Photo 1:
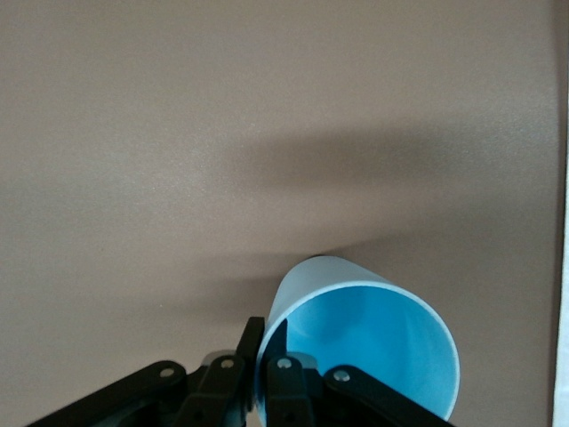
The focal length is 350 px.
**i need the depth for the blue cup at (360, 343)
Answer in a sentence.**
Judging by eye, the blue cup at (360, 343) is 7.8 inches from the camera.

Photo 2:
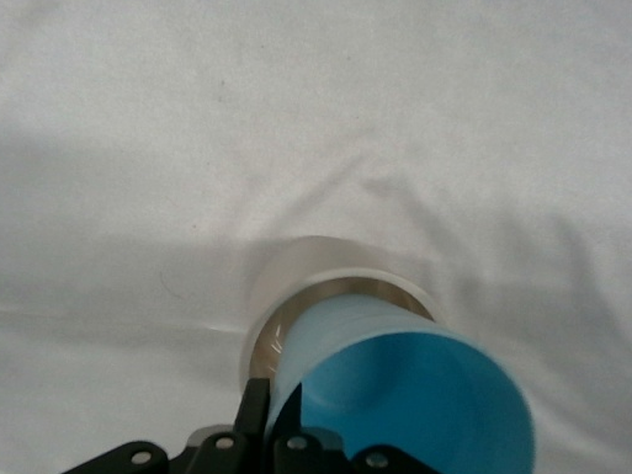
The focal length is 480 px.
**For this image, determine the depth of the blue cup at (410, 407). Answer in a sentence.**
Judging by eye, the blue cup at (410, 407) is 7.6 inches from the camera.

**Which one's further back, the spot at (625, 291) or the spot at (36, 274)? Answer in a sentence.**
From the camera's viewpoint, the farther of the spot at (625, 291) and the spot at (36, 274) is the spot at (625, 291).

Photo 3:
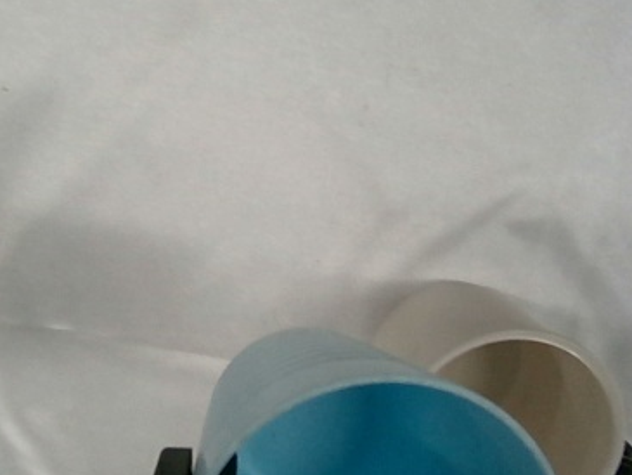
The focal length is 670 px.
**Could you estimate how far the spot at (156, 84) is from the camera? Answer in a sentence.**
Along the camera's viewing axis, the spot at (156, 84) is 12.6 inches out.

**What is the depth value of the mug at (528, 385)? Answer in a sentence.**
Looking through the camera, the mug at (528, 385) is about 13.4 inches away.

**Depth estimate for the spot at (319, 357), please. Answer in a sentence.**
The camera sees the spot at (319, 357) at a depth of 7.1 inches.

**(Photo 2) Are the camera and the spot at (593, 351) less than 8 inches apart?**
Nope

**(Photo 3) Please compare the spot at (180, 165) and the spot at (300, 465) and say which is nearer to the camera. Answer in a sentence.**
From the camera's viewpoint, the closer of the spot at (180, 165) and the spot at (300, 465) is the spot at (300, 465).

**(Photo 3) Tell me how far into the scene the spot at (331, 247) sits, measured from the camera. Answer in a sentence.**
The spot at (331, 247) is at a depth of 13.5 inches.

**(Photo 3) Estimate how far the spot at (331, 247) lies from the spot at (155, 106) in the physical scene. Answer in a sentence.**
Between the spot at (155, 106) and the spot at (331, 247), the distance is 4.4 inches.

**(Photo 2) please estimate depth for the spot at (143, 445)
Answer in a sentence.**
The camera sees the spot at (143, 445) at a depth of 4.4 inches.

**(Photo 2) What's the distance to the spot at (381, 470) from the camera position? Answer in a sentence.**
The camera depth at the spot at (381, 470) is 4.2 inches.

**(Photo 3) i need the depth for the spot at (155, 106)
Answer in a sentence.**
Relative to the camera, the spot at (155, 106) sits at a depth of 12.6 inches.

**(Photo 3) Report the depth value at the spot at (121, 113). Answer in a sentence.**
The z-distance from the camera to the spot at (121, 113) is 12.6 inches.

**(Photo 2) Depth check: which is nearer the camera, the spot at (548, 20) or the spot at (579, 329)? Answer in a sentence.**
Of the spot at (548, 20) and the spot at (579, 329), the one in front from the camera's view is the spot at (548, 20).

